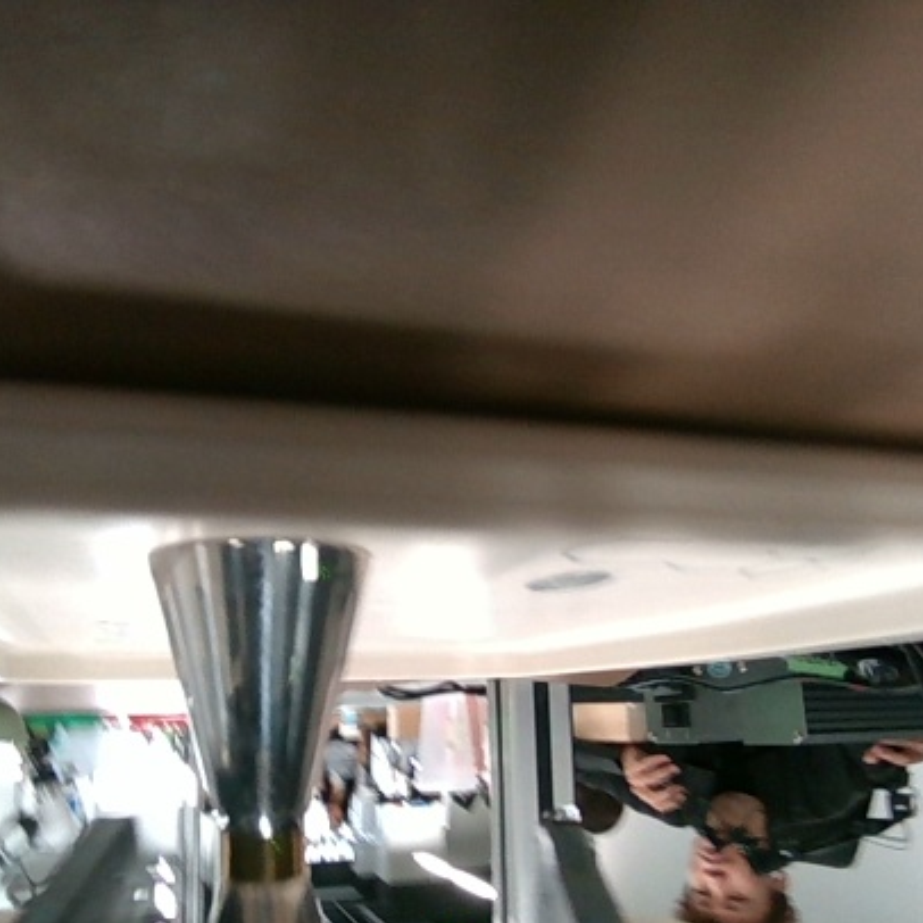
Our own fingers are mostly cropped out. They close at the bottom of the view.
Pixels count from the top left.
Determine the vertical component, in the gripper camera image, of the cup near (255, 683)'s offset from the gripper's pointing line.
=> 4.5 centimetres up
For alignment with the cup near (255, 683), what lateral step should the arm take?
=> 1.0 centimetres left
